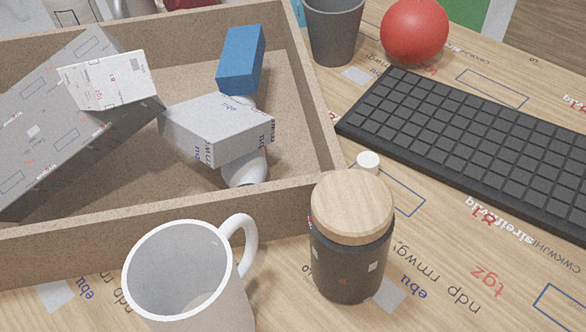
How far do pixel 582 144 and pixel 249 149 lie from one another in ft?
1.086

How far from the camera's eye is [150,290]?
0.990ft

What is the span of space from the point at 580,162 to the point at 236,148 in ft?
1.089

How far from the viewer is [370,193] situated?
29.4 centimetres

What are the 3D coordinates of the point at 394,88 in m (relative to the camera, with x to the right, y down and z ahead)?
(0.120, -0.092, 0.508)

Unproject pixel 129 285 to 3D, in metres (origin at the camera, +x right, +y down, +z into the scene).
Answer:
(-0.101, 0.073, 0.266)

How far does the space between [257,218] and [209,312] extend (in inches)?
4.90

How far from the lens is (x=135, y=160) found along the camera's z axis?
0.473 m

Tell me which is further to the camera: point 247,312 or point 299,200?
point 299,200

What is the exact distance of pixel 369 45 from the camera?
1.933ft

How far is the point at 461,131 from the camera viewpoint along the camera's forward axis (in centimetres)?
45.4

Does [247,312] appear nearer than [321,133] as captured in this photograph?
Yes

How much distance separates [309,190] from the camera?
0.354 m

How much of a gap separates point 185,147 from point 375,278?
7.80 inches

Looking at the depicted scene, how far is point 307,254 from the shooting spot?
0.390 m

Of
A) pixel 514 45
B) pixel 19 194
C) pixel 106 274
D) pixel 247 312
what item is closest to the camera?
pixel 247 312

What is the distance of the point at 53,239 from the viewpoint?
34.2 cm
